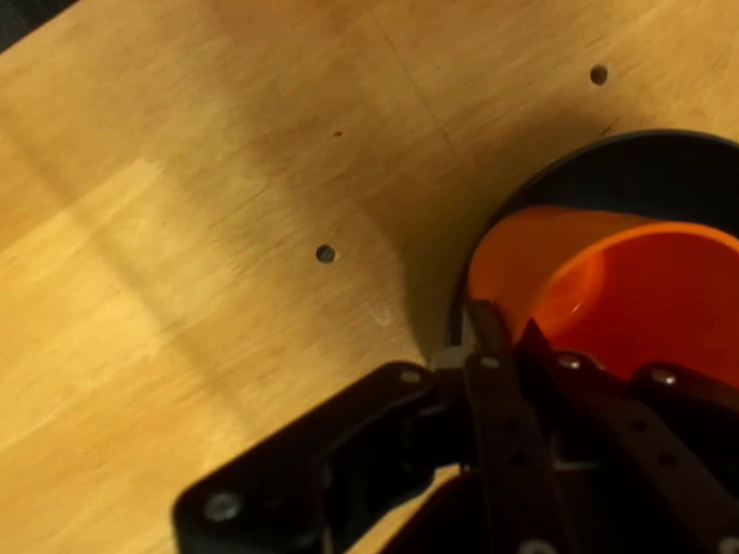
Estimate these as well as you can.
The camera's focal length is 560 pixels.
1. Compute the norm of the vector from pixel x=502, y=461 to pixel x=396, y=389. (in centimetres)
About 3.2 cm
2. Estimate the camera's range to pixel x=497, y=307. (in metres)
About 0.165 m
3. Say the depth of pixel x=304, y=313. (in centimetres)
About 28.2 cm
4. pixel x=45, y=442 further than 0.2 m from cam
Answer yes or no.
Yes
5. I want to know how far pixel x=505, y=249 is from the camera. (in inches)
About 8.0 in
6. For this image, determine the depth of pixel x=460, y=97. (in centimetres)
About 26.6 cm
